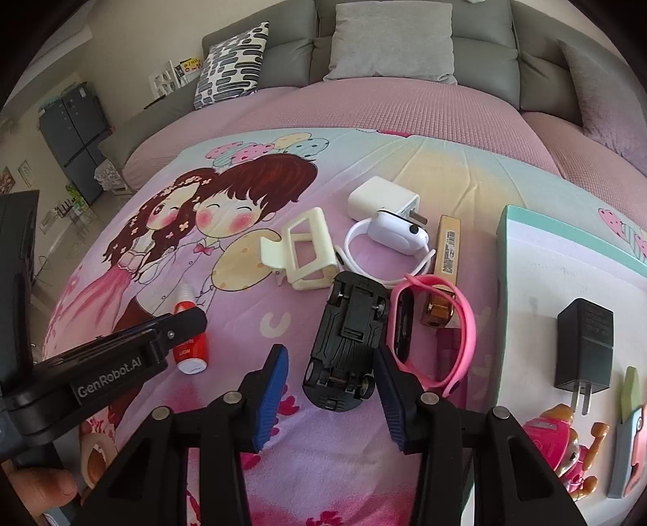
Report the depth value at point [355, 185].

It's about 8.7 inches away.

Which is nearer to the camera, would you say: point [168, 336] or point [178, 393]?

I'd say point [168, 336].

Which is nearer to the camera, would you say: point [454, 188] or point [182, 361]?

Point [182, 361] is nearer the lens.

